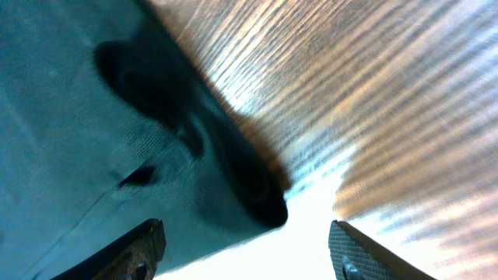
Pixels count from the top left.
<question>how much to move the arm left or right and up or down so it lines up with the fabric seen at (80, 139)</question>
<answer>Left by 0.085 meters, up by 0.018 meters.</answer>
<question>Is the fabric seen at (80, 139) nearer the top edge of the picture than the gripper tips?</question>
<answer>Yep.</answer>
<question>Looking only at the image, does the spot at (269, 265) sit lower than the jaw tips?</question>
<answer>Yep.</answer>
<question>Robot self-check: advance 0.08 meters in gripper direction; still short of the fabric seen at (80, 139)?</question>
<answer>Nope.</answer>
